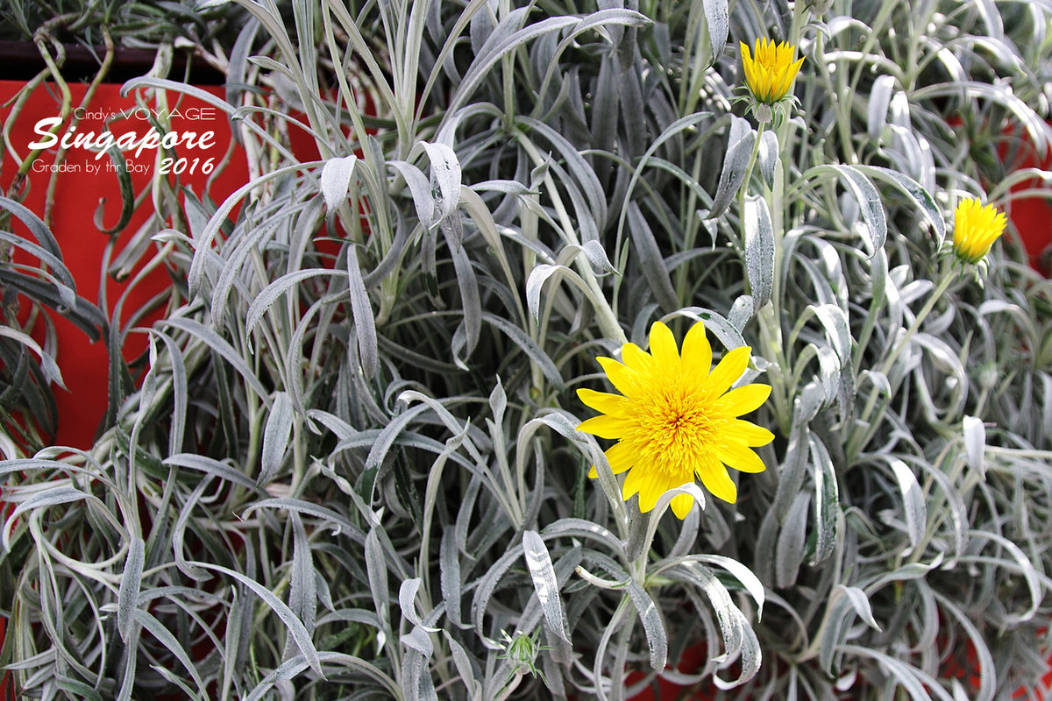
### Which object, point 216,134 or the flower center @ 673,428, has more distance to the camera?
point 216,134

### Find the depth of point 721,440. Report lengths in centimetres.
28.2 centimetres

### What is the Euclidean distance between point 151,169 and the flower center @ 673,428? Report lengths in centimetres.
29.0 centimetres

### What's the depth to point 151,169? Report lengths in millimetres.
393 millimetres

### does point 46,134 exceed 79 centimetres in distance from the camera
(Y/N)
N

